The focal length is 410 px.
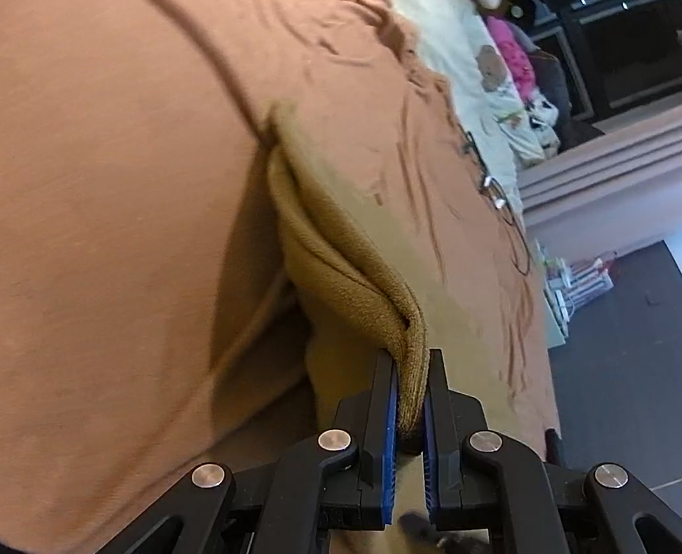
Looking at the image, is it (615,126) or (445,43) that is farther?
(615,126)

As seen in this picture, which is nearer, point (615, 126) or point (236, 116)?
point (236, 116)

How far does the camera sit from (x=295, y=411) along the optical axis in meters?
0.26

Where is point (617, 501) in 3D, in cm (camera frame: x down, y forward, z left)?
(4.1, 5.2, -4.6)

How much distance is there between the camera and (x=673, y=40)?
5.496ft

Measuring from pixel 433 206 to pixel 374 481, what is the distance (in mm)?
620

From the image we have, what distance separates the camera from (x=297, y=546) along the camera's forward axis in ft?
0.17

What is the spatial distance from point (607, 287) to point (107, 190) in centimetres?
221.4

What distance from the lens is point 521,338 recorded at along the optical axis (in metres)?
0.84

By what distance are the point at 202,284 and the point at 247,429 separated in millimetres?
88

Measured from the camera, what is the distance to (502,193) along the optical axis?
1076 millimetres

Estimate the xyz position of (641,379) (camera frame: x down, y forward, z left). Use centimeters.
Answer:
(49.3, 144.2, -133.0)

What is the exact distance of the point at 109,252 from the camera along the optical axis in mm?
185

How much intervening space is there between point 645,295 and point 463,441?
2.20 m

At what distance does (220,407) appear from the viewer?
0.21 m

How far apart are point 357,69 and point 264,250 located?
41.9cm

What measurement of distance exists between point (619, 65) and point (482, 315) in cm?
248.9

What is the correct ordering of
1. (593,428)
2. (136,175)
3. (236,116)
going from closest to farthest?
(136,175) → (236,116) → (593,428)

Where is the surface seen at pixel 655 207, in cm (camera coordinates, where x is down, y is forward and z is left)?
(-33.4, 158.5, -156.1)

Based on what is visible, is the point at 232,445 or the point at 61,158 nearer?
the point at 61,158

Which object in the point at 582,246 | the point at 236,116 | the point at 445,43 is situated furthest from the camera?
the point at 582,246

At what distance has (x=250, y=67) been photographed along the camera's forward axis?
336 mm

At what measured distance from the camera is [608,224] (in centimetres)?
172.1
